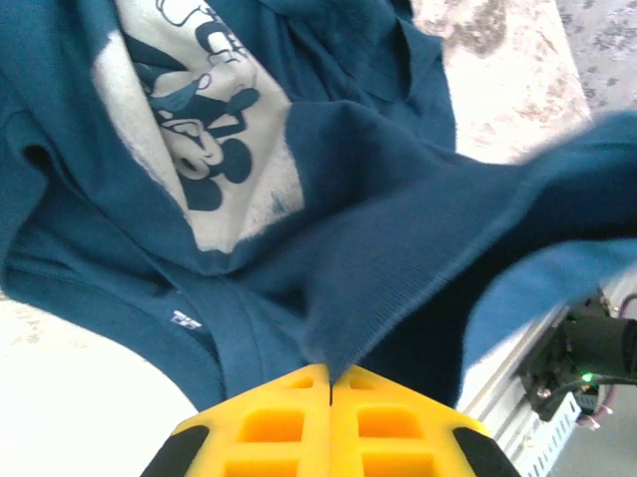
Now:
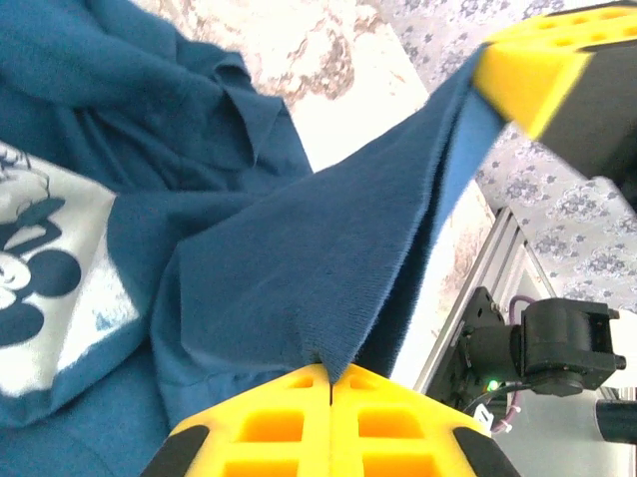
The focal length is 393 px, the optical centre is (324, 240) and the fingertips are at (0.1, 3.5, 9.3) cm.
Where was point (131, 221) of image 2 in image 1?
[305, 124]
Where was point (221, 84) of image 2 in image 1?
[394, 14]
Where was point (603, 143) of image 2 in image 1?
out of view
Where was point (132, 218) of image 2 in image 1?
[306, 121]
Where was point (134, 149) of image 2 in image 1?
[311, 63]
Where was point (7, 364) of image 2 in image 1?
[198, 225]
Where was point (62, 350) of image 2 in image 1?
[243, 225]
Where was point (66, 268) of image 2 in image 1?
[244, 159]
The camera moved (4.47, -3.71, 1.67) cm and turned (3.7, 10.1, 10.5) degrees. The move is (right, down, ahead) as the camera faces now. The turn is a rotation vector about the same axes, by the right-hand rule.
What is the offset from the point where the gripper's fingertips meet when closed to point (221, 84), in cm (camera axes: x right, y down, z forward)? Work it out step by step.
In image 1: (394, 14)
Lens distortion: small
Without the rotation = (394, 14) rotated by (-3.7, -10.1, -10.5) degrees = (285, 46)
Disparity in x = 285 − 221 = 64 px
Pixels from centre = 285 − 324 = -39 px
Depth = (focal length × move right − pixels from centre × move ahead) ÷ disparity = (393 × 4.47 − (-39) × 1.67) ÷ 64 = (1756.71 − (-65.13)) ÷ 64 = 1821.84 ÷ 64 = 28.5 cm
Right of the camera = (x − centre x) × depth ÷ focal length = (221 − 324) × 28.5 ÷ 393 = -7.5 cm
Down from the camera = (y − centre y) × depth ÷ focal length = (84 − 240) × 28.5 ÷ 393 = -11.3 cm
Offset = (right, down, depth) − fingertips = (-7.5, -11.3, 28.5) − (0.1, 3.5, 9.3) = (-7.6, -14.8, 19.2) cm
Between the fingers? no
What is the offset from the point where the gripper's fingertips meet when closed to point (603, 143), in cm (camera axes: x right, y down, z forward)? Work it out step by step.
In image 1: out of view, so can't triangulate
Estimated depth ≈ 15.4 cm
Right of the camera ≈ 11.1 cm
Down from the camera ≈ -3.9 cm
Offset = (right, down, depth) − fingertips = (11.1, -3.9, 15.4) − (0.1, 3.5, 9.3) = (11.0, -7.4, 6.1) cm
Between the fingers? no
